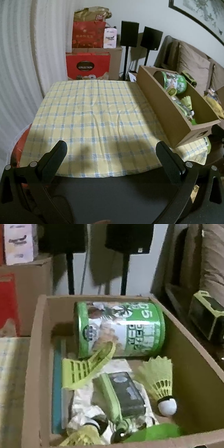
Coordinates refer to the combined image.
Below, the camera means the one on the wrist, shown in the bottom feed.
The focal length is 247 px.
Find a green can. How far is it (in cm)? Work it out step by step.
Position in the image: (120, 328)
Edge pixels: (119, 303), (120, 358)
Apparent size = sqrt((120 - 119)^2 + (358 - 303)^2) = 55 px
Physical size: about 9.4 cm
Depth = focal length * physical size / apparent size = 247 * 9.4 / 55 = 42.2 cm
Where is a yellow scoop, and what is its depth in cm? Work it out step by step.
Position in the image: (88, 363)
Edge pixels: (61, 377), (112, 358)
Apparent size = sqrt((112 - 61)^2 + (377 - 358)^2) = 54 px
Physical size: about 8.6 cm
Depth = focal length * physical size / apparent size = 247 * 8.6 / 54 = 39.3 cm
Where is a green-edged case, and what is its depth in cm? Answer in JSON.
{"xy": [123, 394], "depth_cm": 31.4}
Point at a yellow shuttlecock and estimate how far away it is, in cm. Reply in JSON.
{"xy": [159, 375], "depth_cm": 34.6}
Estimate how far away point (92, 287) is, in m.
1.168
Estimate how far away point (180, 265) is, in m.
0.982
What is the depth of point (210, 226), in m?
0.771
